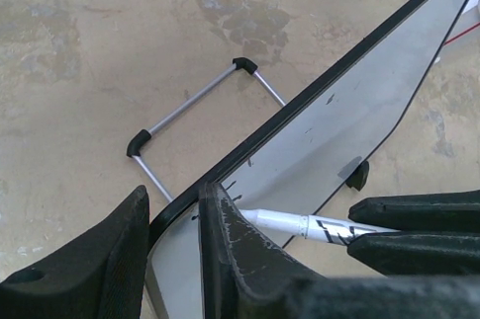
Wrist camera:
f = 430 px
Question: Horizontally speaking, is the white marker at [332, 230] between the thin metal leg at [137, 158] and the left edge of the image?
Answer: no

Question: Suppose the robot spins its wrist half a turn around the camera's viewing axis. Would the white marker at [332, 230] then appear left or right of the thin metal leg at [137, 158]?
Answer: left

